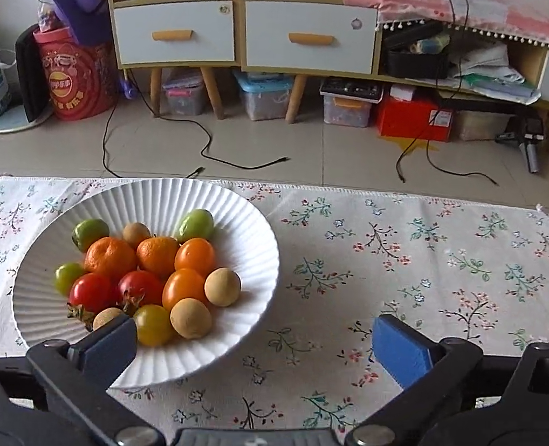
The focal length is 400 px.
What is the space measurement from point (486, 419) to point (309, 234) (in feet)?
1.03

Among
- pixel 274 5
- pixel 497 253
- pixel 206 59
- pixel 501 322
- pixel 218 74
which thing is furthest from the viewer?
pixel 218 74

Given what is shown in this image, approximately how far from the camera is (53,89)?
1195mm

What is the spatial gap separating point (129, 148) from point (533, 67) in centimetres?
125.3

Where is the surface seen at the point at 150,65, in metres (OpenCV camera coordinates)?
(-0.366, -0.473, 1.097)

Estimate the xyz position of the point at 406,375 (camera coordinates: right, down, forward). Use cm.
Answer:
(3.8, 4.3, 10.5)

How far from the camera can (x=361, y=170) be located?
3.412 ft

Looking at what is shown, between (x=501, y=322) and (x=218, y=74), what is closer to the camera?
(x=501, y=322)

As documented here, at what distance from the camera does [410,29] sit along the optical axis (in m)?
0.95

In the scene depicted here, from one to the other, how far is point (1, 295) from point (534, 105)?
134.2 cm

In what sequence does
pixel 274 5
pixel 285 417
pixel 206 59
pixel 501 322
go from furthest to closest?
pixel 206 59 > pixel 274 5 > pixel 501 322 > pixel 285 417

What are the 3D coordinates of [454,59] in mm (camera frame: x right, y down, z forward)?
(530, -474, 1019)

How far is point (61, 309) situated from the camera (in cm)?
26.7

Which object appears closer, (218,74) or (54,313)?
(54,313)

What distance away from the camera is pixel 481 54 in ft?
3.30

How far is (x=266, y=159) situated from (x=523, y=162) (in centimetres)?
83.1

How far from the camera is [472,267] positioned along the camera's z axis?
34.0 cm

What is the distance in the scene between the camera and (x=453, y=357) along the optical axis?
83 millimetres

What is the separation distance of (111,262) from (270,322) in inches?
5.05

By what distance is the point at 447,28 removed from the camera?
0.94 metres

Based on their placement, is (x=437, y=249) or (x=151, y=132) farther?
(x=151, y=132)

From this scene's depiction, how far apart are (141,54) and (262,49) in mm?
363

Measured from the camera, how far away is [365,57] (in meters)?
1.03
